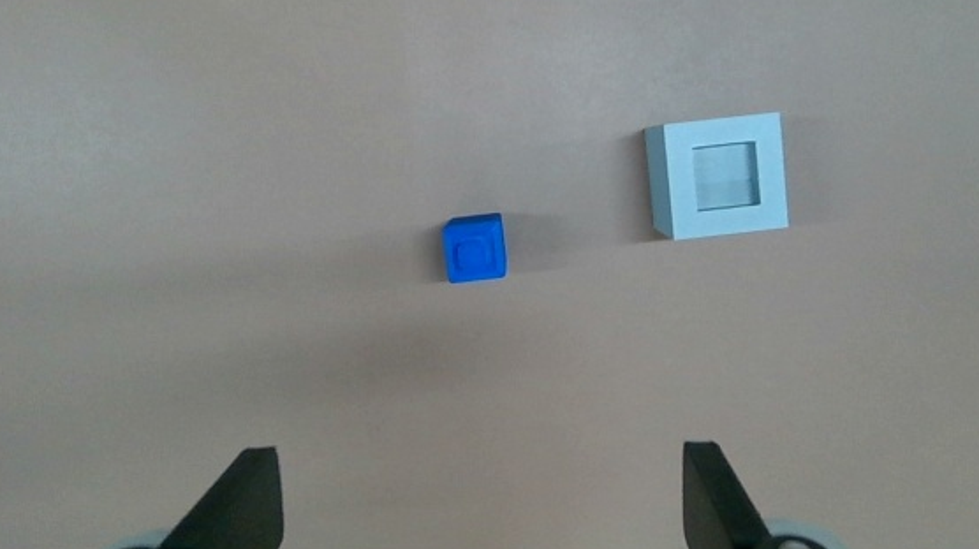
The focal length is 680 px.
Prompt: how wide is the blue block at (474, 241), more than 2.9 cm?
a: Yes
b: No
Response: a

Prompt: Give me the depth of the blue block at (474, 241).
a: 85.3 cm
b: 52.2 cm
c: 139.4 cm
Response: b

